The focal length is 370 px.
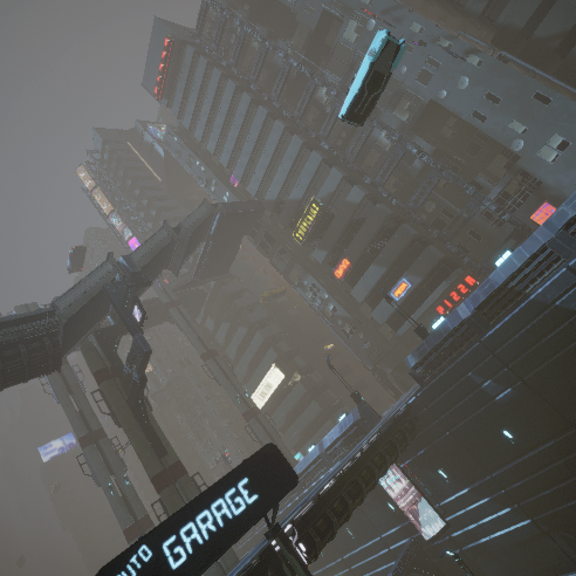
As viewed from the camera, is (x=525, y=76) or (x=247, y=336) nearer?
(x=525, y=76)

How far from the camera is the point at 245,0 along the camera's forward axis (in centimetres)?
4236

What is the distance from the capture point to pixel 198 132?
48466mm

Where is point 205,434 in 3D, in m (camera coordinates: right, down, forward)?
(-16.91, 29.89, 77.55)

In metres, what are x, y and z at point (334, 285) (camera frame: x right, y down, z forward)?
(5.32, -0.42, 43.23)

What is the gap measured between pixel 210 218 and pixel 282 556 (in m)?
32.8

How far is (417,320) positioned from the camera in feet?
115

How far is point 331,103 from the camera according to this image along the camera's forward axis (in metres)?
38.1

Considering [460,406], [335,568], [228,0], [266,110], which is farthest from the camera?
[228,0]

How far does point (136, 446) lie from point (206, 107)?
129 feet

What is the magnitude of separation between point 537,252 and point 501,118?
51.0ft

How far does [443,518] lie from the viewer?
83.2 ft

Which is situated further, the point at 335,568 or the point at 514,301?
the point at 335,568

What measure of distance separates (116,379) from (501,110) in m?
36.4

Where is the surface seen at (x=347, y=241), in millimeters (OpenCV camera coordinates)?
(5937, -4727, 37596)

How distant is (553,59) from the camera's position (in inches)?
1109

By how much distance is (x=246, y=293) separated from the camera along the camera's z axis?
57.8m

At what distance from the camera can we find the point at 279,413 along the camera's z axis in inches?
2108

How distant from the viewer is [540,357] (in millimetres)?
19653

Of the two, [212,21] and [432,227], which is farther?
[212,21]

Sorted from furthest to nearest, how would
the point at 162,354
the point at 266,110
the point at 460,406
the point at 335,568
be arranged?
the point at 162,354 > the point at 266,110 > the point at 335,568 > the point at 460,406

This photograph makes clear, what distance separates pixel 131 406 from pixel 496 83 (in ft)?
120

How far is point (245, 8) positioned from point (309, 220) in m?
26.7
